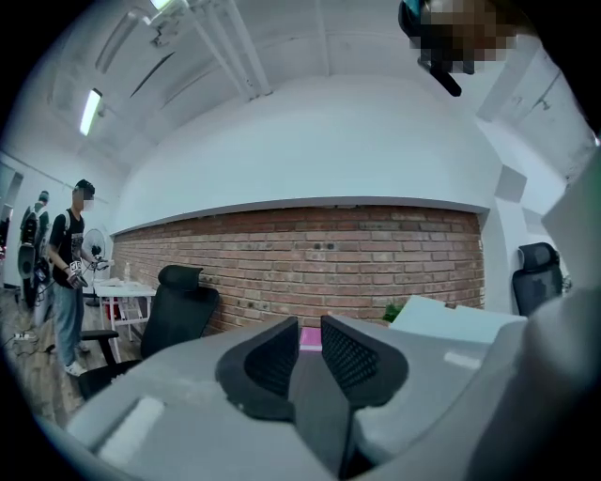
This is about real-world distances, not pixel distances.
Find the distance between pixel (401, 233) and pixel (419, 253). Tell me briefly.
The estimated distance from pixel (419, 253) to pixel (401, 233) is 0.148 m.

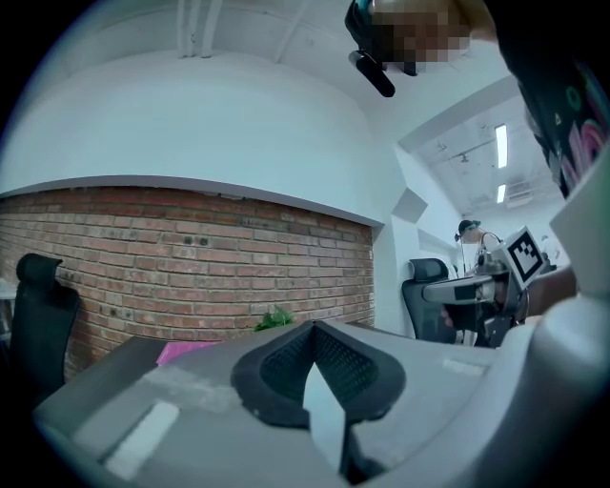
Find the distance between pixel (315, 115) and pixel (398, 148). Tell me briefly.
The estimated distance from pixel (398, 148) to pixel (315, 115) is 0.697 m.

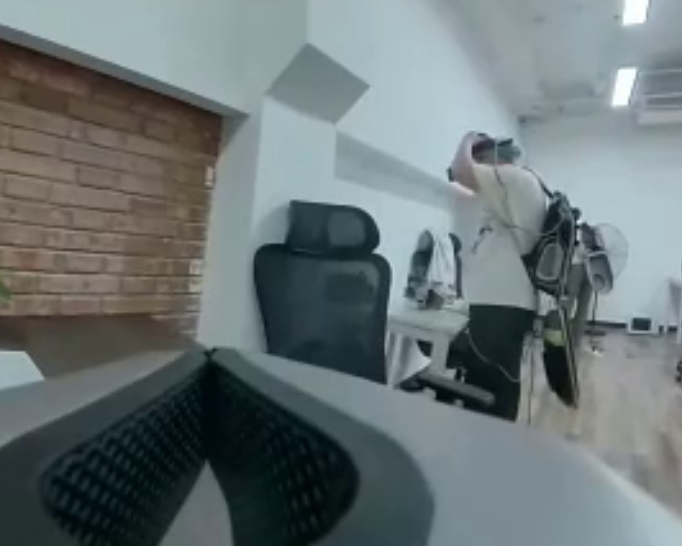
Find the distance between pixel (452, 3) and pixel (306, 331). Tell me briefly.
The estimated distance from pixel (306, 331) to pixel (452, 3) is 2.865 m.

